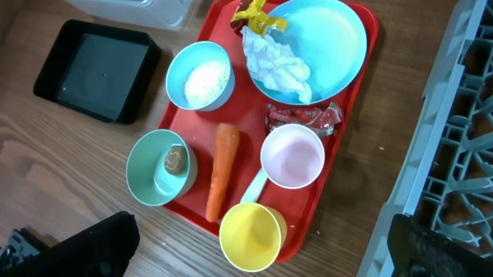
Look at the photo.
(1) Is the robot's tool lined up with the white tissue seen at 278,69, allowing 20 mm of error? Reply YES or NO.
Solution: NO
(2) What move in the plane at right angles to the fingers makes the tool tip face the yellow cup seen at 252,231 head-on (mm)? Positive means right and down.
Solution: -12, +216
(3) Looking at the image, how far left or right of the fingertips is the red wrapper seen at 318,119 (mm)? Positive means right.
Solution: +79
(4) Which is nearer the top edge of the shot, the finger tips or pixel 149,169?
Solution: pixel 149,169
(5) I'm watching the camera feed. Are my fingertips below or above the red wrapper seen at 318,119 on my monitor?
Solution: below
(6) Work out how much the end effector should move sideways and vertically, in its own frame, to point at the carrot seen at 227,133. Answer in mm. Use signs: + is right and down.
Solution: -51, +101
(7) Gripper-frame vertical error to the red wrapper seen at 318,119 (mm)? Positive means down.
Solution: +72
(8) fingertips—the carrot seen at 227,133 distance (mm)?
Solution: 308
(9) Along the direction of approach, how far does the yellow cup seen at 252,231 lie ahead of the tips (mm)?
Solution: 209
